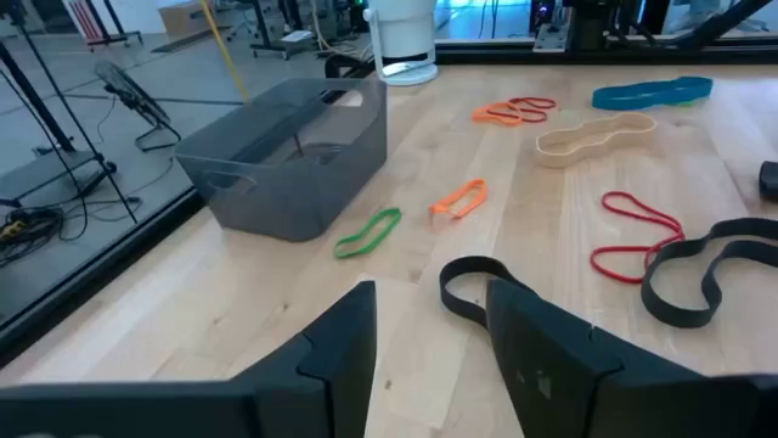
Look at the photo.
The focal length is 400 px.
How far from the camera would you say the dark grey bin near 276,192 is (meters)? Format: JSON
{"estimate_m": 0.316}
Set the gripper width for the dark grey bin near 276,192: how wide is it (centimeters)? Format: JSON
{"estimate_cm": 19.6}
